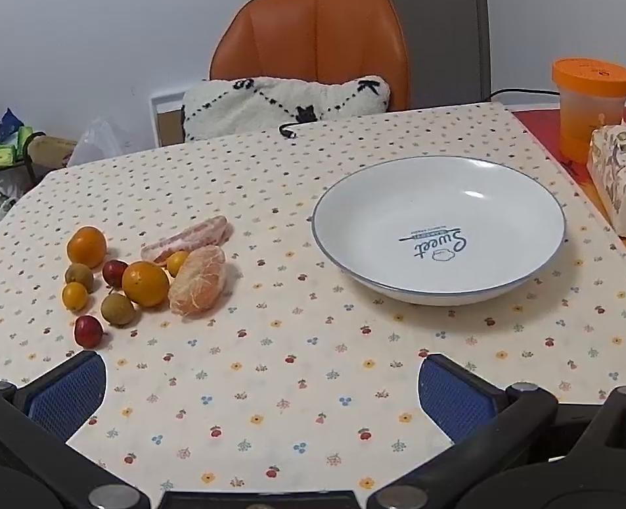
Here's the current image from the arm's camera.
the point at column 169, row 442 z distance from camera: 27 cm
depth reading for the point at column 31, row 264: 46 cm
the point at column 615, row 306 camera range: 31 cm
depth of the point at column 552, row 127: 58 cm
